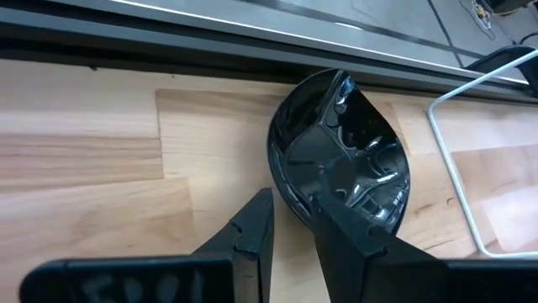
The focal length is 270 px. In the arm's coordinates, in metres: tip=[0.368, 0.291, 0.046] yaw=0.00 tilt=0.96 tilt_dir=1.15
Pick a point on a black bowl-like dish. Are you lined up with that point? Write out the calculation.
Black bowl-like dish: pixel (339, 160)
Going straight down, the gripper lands at: (288, 205)
Offset right in the picture ≈ 0.025 m
Offset up in the picture ≈ 0.024 m
Picture right, in the arm's axes = (cos(yaw), sin(yaw)) = (cos(0.00), sin(0.00)) = (1.000, 0.000)
Picture up, in the arm's axes = (-sin(yaw), cos(yaw)) = (0.000, 1.000)
Move = offset right × picture right + offset up × picture up = 0.025 × (1.000, 0.000) + 0.024 × (0.000, 1.000) = (0.025, 0.024) m
Target = tip + move = (0.368, 0.291) + (0.025, 0.024) = (0.393, 0.315) m
Length of the move = √(0.025² + 0.024²) = 0.035 m
Lined up (within 0.02 m)? 0.035 ≥ 0.02, so no
